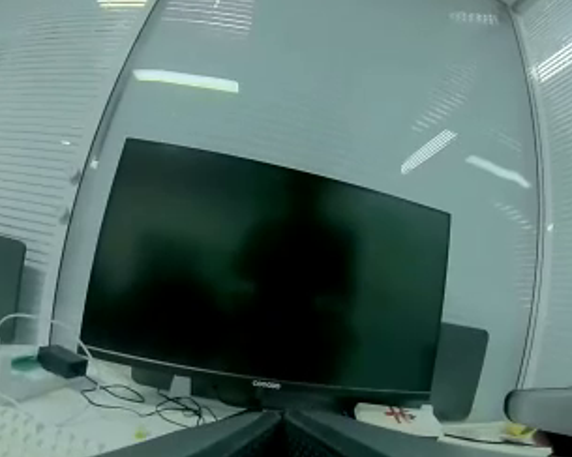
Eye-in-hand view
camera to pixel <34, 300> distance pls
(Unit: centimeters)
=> About 50.4 centimeters
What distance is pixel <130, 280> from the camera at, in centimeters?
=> About 39.2 centimeters
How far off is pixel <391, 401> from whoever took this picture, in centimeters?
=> About 47.7 centimeters
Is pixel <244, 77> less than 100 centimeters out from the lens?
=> Yes
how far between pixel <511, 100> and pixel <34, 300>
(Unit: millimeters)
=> About 1527 millimeters
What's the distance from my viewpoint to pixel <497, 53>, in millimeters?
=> About 874 millimeters
